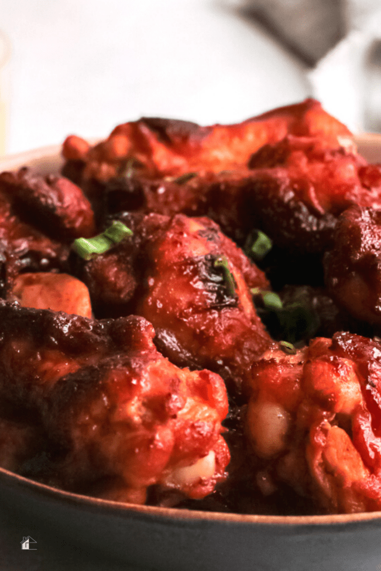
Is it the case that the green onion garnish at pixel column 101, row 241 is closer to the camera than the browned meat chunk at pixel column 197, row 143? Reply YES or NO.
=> YES.
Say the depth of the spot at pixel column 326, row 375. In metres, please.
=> The spot at pixel column 326, row 375 sits about 0.225 metres away.
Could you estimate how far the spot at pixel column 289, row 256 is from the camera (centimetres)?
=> Approximately 28.7 centimetres.
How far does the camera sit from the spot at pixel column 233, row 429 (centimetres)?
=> The spot at pixel column 233, row 429 sits about 23.7 centimetres away.
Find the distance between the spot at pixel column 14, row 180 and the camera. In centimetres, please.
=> Depth: 29.0 centimetres.
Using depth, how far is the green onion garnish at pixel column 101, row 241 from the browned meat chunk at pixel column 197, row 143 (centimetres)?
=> I'd say 7.2 centimetres.
